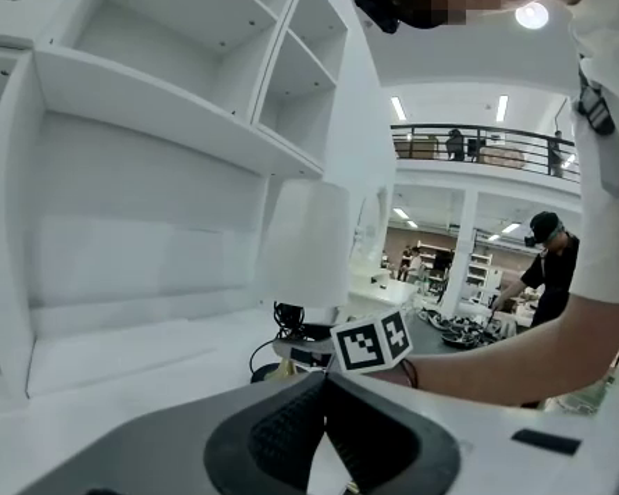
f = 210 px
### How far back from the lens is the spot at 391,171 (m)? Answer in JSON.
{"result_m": 2.101}

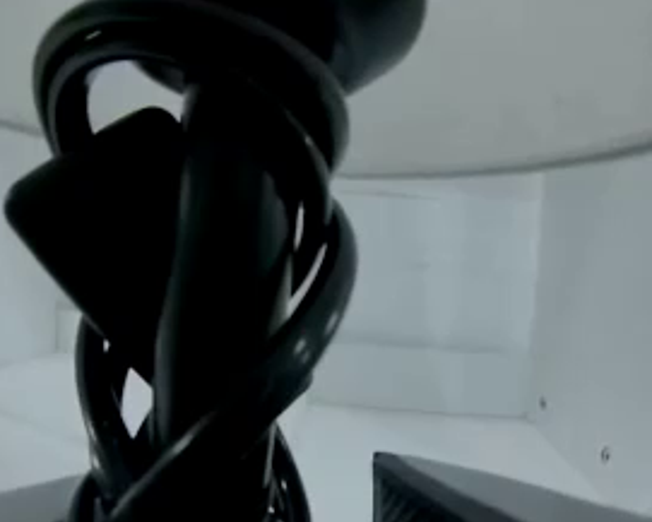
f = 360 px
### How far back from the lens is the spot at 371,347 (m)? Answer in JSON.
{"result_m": 0.452}

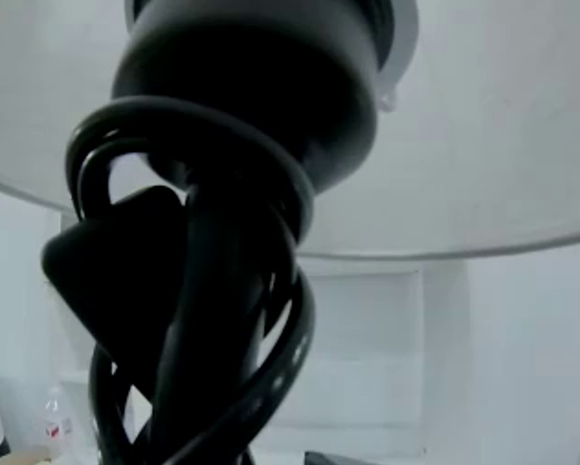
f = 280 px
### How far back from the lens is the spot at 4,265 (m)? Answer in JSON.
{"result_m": 0.903}

